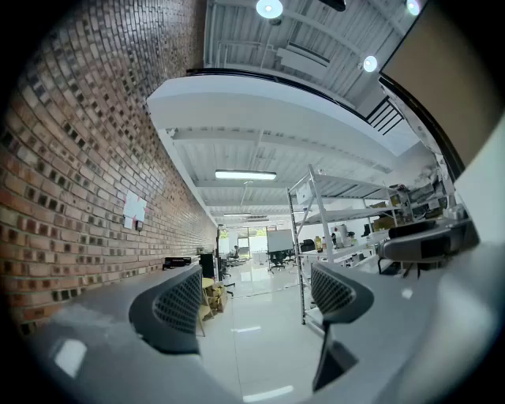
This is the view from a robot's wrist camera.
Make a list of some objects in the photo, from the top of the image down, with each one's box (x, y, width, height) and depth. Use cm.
1. metal shelving rack: [286, 165, 116, 159], 146.0 cm
2. fluorescent ceiling light: [215, 170, 61, 10], 206.5 cm
3. whiteboard: [267, 230, 27, 22], 480.9 cm
4. black office chair: [268, 252, 17, 19], 483.3 cm

